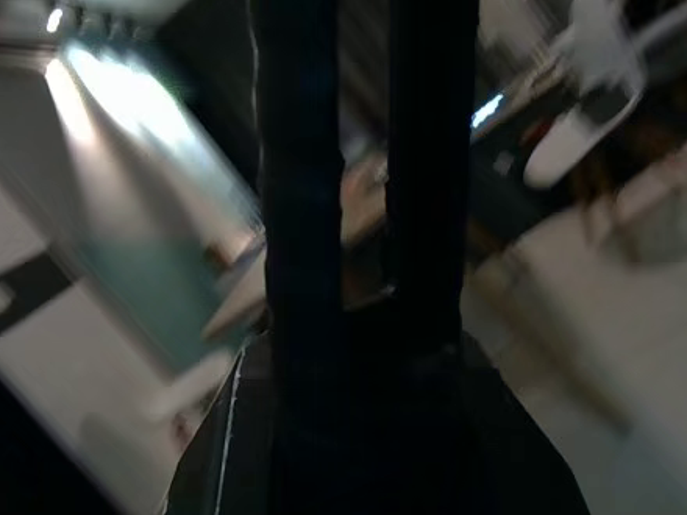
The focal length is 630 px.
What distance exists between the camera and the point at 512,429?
0.077 meters

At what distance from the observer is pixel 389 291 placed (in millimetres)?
75

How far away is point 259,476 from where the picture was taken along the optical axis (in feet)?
0.229

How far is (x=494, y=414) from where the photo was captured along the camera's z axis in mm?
77

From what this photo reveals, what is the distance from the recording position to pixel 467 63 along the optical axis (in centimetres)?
6.6
